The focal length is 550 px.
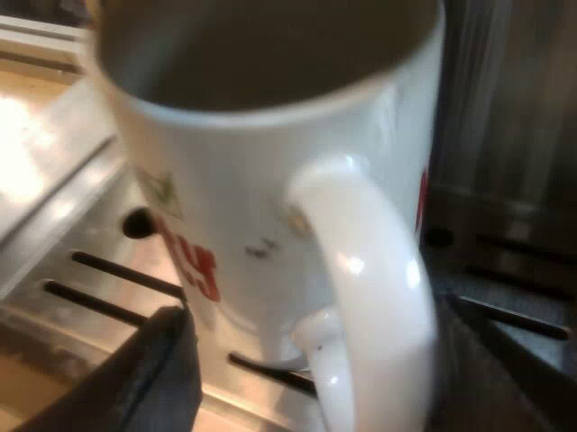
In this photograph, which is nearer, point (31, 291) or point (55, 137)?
point (31, 291)

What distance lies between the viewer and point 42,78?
1.341ft

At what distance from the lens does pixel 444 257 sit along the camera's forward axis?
0.658 feet

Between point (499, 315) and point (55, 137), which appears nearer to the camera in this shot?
point (499, 315)

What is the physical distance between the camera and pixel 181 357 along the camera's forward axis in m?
0.108

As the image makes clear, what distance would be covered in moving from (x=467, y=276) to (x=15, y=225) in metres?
0.183

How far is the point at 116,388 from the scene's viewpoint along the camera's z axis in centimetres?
8.7

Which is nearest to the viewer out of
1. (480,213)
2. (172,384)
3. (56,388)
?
(172,384)

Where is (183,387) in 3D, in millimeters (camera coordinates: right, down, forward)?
(-22, 32, 109)

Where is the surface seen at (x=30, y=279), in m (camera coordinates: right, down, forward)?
(-0.100, 0.020, 0.208)

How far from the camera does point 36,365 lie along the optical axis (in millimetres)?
185

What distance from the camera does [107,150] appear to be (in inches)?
10.35

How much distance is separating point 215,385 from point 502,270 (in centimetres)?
10.6

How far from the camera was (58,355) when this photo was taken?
0.608 feet

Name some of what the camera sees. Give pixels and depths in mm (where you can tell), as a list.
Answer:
- machine (505, 99)
- mug (234, 180)
- slotted metal tray (90, 261): 212 mm

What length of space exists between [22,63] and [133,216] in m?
0.258

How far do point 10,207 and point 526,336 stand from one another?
213mm

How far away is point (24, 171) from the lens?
10.23 inches
